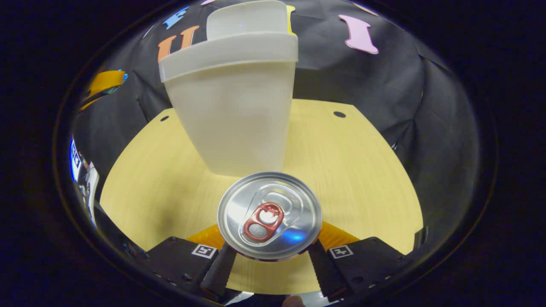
Q1. Please tell me the depth of the surface at (382, 172) as seen from the camera. I need it in cm. Round it.
A1. 29

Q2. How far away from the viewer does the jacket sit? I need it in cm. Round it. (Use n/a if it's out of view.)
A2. n/a

Q3. Does the surface at (254, 201) appear closer to the camera than the surface at (185, 123) in this picture? Write 1 for yes and 0 for no.
A3. 1

Q4. Distance of the pop can from the lens? I need it in cm. Round it. (Use n/a if it's out of view.)
A4. 9

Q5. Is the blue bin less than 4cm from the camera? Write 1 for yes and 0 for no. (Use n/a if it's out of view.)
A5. n/a

